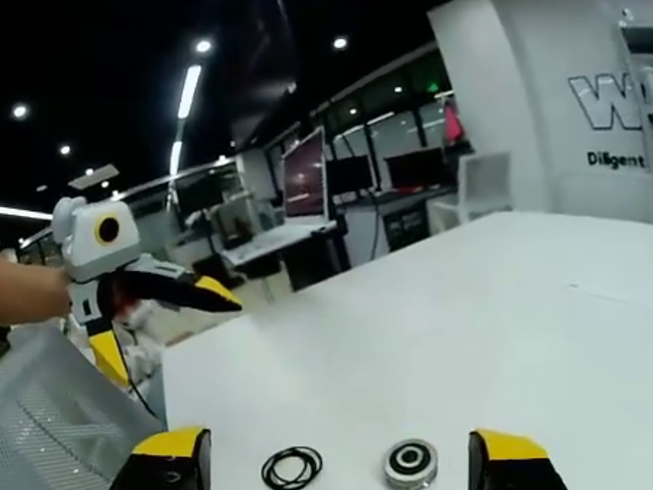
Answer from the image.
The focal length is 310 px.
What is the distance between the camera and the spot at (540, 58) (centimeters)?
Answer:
163 centimeters.
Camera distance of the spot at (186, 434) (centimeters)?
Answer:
12 centimeters.
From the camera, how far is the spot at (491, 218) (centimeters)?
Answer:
95 centimeters.
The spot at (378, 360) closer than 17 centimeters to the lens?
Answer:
No.
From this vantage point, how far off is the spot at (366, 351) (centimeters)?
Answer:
37 centimeters.
